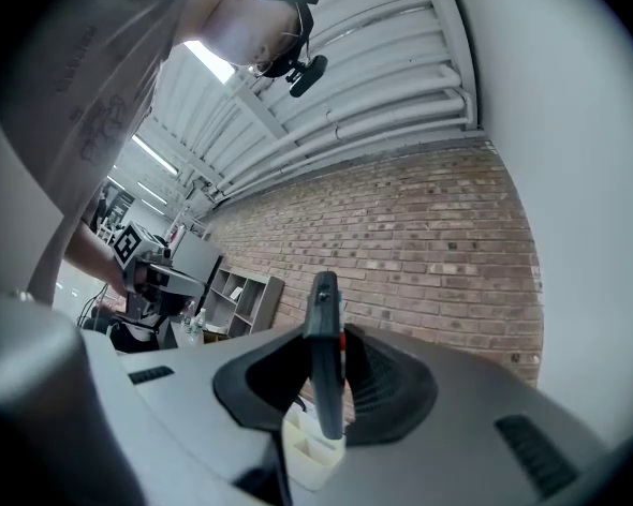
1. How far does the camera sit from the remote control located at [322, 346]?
The remote control located at [322, 346] sits 72 millimetres from the camera.
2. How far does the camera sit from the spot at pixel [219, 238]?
The spot at pixel [219, 238] sits 2467 millimetres from the camera.
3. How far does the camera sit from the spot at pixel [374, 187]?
The spot at pixel [374, 187] sits 1060 millimetres from the camera.
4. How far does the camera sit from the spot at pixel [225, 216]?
The spot at pixel [225, 216] sits 2880 millimetres from the camera.
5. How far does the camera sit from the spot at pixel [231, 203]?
The spot at pixel [231, 203] sits 3097 millimetres from the camera.
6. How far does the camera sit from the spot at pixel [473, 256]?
The spot at pixel [473, 256] sits 542 millimetres from the camera.
